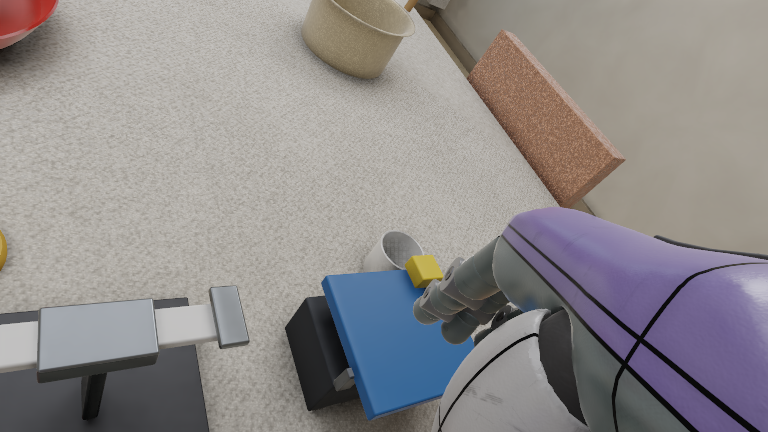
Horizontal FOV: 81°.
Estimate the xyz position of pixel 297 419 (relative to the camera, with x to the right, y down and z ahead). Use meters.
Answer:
(-0.081, 0.191, 0.421)

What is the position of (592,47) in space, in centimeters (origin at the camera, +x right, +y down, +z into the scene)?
(125.1, -101.1, 269.1)

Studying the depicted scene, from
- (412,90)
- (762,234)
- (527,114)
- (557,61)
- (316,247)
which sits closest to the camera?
(316,247)

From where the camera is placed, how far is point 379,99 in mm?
905

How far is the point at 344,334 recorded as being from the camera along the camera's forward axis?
387 mm

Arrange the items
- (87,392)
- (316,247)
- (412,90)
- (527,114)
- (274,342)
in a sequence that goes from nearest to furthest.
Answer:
1. (87,392)
2. (274,342)
3. (316,247)
4. (412,90)
5. (527,114)

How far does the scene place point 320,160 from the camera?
68.7 centimetres

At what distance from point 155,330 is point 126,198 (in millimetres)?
259

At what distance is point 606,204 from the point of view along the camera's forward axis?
2.610 m

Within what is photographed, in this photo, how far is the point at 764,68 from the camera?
6.689 ft

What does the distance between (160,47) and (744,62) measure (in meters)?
2.516

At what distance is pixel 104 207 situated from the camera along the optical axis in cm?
46.4

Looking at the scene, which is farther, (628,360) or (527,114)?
(527,114)

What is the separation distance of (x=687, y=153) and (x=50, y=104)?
8.598ft

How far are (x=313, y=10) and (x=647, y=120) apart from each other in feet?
7.307

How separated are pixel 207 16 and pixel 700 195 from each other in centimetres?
238.8

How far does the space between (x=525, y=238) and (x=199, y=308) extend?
25.8 cm

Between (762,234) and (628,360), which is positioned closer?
(628,360)

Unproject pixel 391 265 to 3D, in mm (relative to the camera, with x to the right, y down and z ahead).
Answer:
(9, 60, 539)

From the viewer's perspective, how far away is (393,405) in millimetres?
363

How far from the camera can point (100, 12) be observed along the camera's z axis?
25.97 inches

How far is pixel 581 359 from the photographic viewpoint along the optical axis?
7.2 centimetres

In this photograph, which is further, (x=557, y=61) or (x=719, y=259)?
(x=557, y=61)
